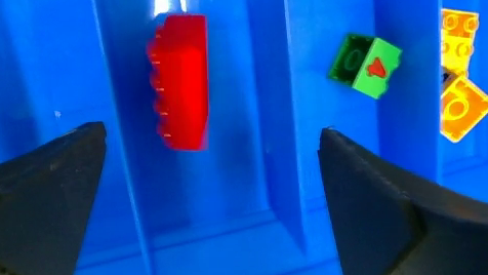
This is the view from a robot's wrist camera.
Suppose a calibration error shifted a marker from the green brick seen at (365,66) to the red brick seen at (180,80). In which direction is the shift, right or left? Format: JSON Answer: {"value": "left"}
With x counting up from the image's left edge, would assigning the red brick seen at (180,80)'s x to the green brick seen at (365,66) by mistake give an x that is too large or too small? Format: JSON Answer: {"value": "too small"}
